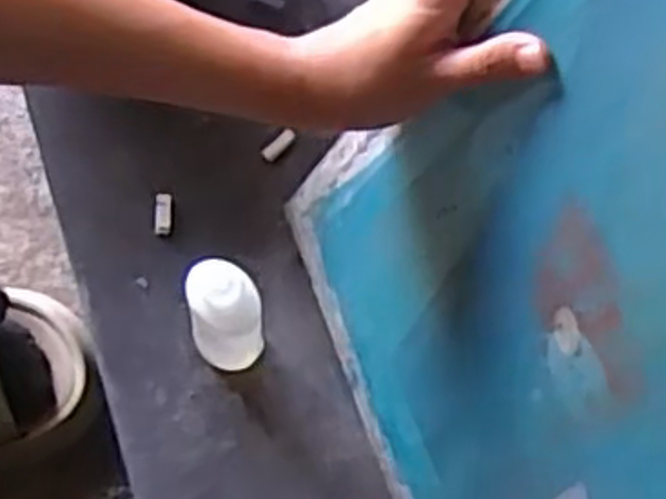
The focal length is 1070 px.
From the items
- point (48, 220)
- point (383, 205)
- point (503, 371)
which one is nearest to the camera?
point (503, 371)

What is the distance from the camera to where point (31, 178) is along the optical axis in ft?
2.19

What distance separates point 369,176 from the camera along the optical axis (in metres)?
0.50

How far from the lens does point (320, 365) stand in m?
0.57

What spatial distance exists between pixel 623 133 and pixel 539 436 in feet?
0.43

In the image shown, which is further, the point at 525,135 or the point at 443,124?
the point at 443,124

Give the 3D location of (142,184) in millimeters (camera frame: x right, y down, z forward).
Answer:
(-107, -37, 601)

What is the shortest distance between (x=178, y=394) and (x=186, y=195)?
11.1cm

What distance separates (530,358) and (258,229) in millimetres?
213

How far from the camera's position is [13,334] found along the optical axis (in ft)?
1.96

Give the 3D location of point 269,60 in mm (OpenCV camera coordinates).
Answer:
(-24, -72, 407)

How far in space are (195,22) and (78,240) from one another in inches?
8.98

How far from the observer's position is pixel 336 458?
0.56 meters

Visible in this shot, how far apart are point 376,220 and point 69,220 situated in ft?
0.62

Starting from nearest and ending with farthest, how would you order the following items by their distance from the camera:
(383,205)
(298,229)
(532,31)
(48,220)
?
(532,31)
(383,205)
(298,229)
(48,220)

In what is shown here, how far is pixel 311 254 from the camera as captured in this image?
0.56 m

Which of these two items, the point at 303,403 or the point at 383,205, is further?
the point at 303,403

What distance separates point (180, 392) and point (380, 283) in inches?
4.98

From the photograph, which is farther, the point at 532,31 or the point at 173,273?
the point at 173,273

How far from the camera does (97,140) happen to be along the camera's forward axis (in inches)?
24.07

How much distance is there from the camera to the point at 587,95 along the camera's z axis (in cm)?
37.0

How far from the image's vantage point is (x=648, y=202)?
1.159 ft

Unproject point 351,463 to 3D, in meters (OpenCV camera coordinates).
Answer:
(0.009, 0.110, 0.553)
